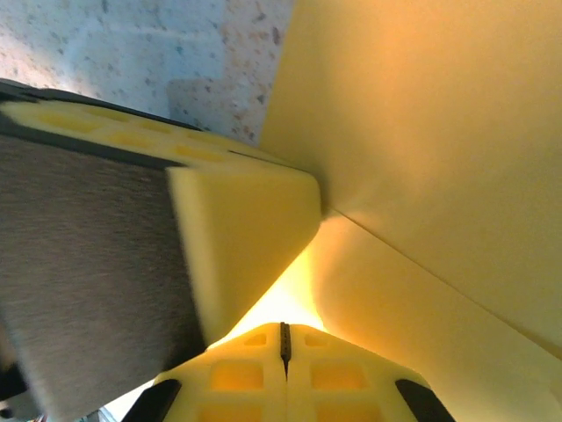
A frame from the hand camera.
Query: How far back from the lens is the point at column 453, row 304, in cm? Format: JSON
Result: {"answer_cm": 7.5}
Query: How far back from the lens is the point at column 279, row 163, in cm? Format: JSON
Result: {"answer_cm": 8.2}
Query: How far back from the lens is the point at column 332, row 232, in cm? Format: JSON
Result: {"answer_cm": 8.8}
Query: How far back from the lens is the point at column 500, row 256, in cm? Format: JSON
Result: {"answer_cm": 6.6}
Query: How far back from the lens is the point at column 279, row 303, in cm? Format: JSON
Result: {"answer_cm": 11.0}
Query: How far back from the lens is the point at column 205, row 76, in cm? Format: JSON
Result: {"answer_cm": 9.6}
